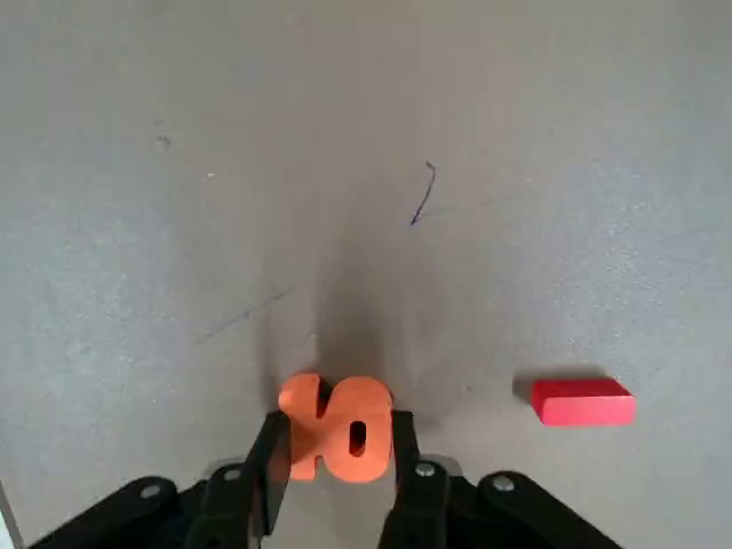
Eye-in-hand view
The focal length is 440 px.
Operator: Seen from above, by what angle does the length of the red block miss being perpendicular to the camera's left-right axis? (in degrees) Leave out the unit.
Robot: 87
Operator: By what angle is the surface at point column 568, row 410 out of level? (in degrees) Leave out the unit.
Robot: 4
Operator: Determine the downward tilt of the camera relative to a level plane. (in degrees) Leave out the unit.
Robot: 76
